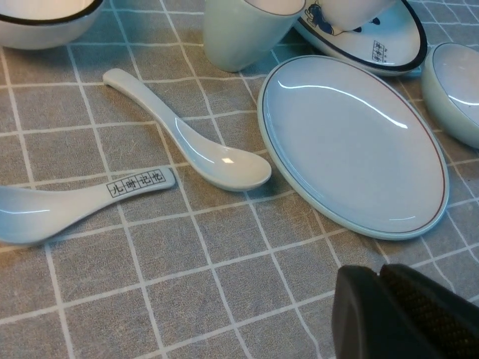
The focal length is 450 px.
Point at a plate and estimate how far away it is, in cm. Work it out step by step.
Position in the image: (353, 147)
Opposite edges: (273, 68), (432, 227)
Apparent size = √((432 − 273)² + (227 − 68)²) = 225 px
Actual size ≈ 18.1 cm
Depth = focal length × actual size / apparent size = 450 × 18.1 / 225 = 36.2 cm
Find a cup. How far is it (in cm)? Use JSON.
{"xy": [247, 24], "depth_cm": 33.6}
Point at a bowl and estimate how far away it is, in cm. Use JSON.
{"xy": [468, 89], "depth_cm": 49.1}
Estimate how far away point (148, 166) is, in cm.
31.7
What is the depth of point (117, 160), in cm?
31.0
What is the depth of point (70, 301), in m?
0.252
